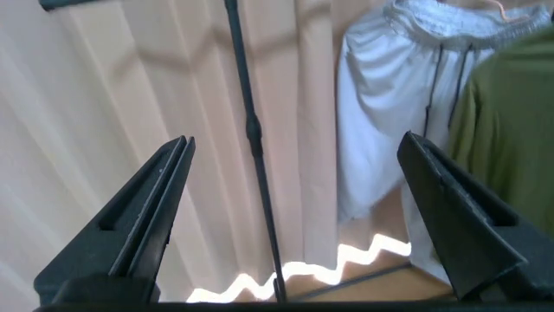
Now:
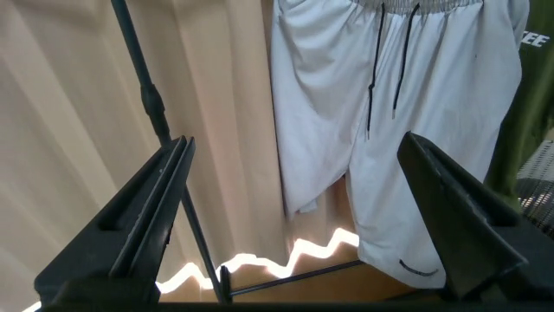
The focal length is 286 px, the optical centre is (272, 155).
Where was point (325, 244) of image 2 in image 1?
[367, 251]
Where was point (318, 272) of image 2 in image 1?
[365, 276]
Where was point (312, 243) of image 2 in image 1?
[356, 249]
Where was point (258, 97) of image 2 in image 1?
[324, 119]
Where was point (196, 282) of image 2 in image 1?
[250, 294]
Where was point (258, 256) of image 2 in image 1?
[308, 264]
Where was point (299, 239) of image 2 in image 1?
[345, 246]
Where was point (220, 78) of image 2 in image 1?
[288, 104]
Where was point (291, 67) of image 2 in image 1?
[355, 93]
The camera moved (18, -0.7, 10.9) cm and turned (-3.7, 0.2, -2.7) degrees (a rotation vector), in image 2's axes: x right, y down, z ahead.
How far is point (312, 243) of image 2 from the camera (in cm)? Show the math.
Match in image 1: (356, 249)
Lens distortion: small
Corrected for the turn = (356, 249) rotated by (3.7, -0.2, 2.7) degrees = (349, 233)
Parallax in x = 349 − 312 = 37 px
Pixels from centre = 349 − 272 = 77 px
Depth = (focal length × move right − pixels from centre × move ahead) / parallax = (286 × 18 − 77 × 10.9) / 37 = (5148 − 839.3) / 37 = 4308.7 / 37 = 116.5 cm
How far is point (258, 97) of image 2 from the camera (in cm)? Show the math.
Match in image 1: (324, 119)
Lens distortion: small
Corrected for the turn = (324, 119) rotated by (3.7, -0.2, 2.7) degrees = (326, 103)
Parallax in x = 326 − 258 = 68 px
Pixels from centre = 326 − 272 = 54 px
Depth = (focal length × move right − pixels from centre × move ahead) / parallax = (286 × 18 − 54 × 10.9) / 68 = (5148 − 588.6) / 68 = 4559.4 / 68 = 67.0 cm
